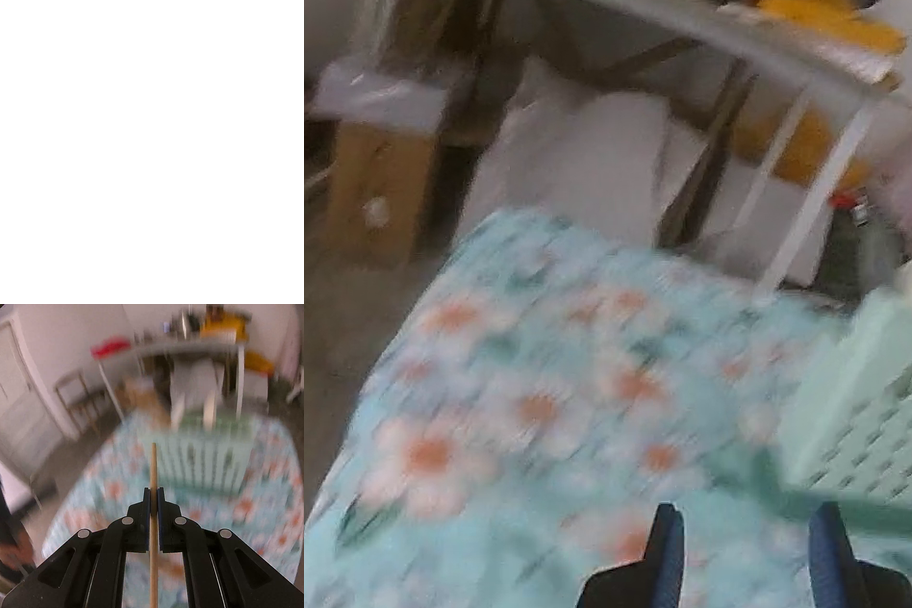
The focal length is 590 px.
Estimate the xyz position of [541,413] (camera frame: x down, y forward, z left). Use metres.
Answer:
(0.057, 0.307, 0.036)

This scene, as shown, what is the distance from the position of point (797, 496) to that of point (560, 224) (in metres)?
0.319

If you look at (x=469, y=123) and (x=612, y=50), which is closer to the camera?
(x=469, y=123)

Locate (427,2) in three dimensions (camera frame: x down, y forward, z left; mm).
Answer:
(-868, 1499, 557)

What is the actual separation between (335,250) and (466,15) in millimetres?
892

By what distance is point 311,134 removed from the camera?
1528 millimetres

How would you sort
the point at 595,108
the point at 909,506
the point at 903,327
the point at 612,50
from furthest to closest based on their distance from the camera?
the point at 612,50, the point at 595,108, the point at 909,506, the point at 903,327

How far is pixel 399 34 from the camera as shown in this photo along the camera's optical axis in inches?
60.70

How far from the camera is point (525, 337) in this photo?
36.1 cm

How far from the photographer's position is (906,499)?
0.991ft

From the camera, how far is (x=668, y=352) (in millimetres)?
403

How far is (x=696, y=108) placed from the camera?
1.699m

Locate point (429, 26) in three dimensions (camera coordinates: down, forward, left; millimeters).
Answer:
(-804, 1534, 549)

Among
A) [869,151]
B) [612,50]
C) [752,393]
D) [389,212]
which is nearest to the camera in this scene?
[752,393]

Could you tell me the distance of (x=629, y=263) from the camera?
1.654 feet

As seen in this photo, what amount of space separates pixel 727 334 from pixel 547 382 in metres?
0.179

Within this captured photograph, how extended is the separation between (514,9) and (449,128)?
0.923 meters

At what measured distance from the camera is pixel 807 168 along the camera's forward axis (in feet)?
6.087

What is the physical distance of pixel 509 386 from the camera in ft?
1.044

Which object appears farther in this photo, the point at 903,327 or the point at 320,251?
the point at 320,251

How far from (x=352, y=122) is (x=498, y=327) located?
973 millimetres

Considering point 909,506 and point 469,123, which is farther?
point 469,123

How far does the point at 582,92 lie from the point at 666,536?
4.858 feet
